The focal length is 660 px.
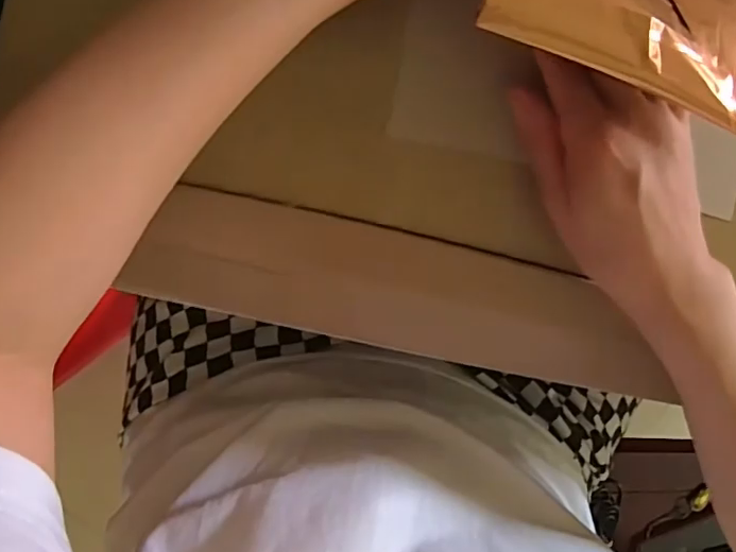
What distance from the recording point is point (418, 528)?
279 millimetres

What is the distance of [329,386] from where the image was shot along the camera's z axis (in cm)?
40.7

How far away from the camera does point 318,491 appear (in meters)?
0.277

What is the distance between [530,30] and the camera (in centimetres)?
23.1

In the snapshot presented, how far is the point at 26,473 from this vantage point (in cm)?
17.3
